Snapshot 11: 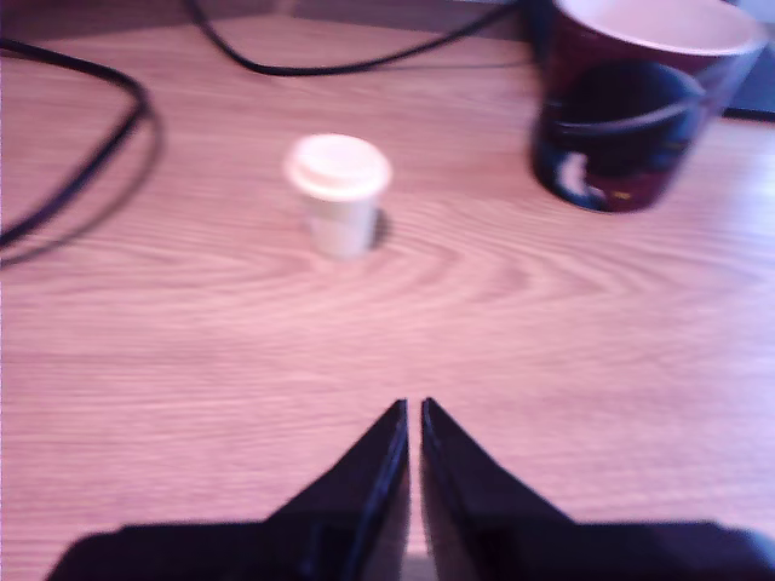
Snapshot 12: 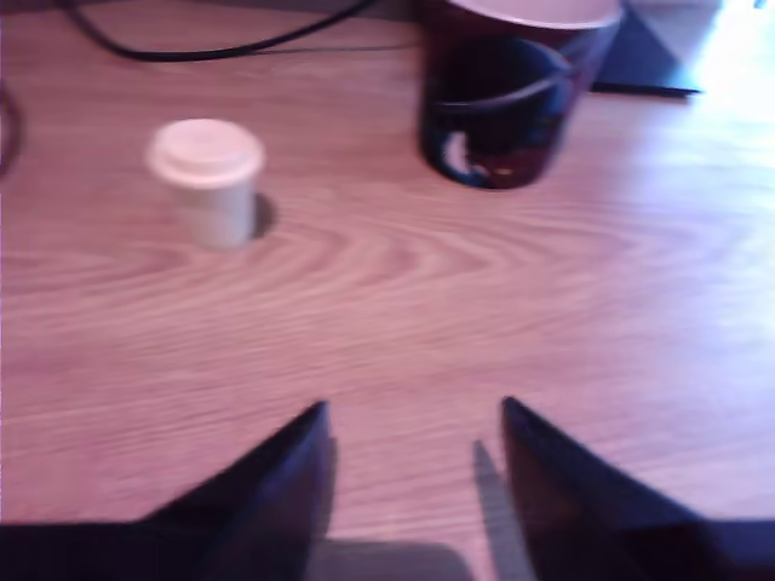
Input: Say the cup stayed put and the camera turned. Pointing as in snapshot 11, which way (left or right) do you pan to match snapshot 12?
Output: right
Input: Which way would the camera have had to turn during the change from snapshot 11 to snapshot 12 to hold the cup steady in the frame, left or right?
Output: left
